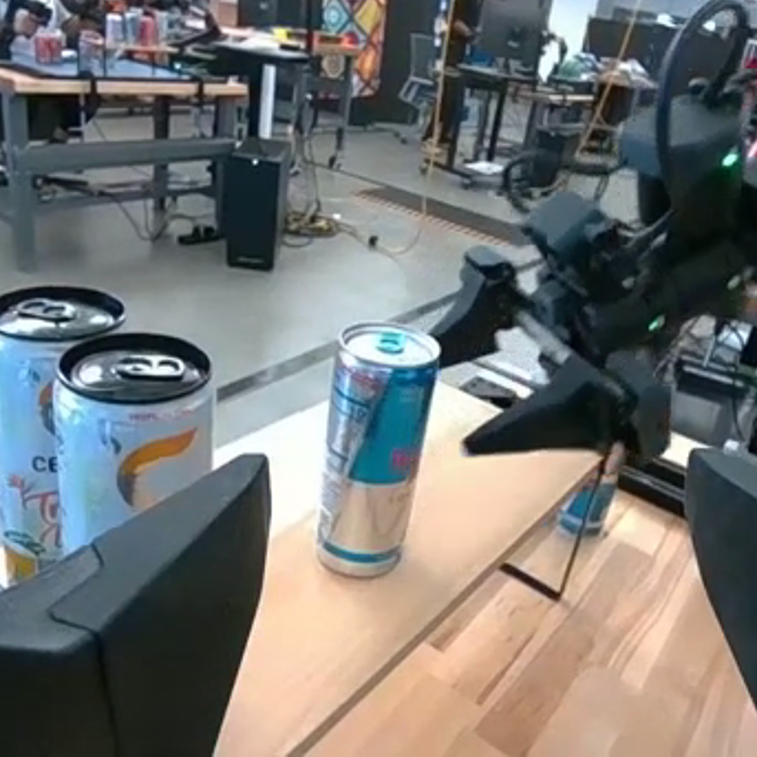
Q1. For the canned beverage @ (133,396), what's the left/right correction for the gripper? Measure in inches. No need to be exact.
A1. It's 4 inches to the left.

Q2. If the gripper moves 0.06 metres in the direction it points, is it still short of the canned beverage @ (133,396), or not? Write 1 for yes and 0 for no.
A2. 1

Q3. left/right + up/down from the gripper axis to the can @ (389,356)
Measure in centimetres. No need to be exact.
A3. Move 2 centimetres to the left and 6 centimetres down.

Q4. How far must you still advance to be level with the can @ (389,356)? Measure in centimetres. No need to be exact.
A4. About 22 centimetres, forward only.

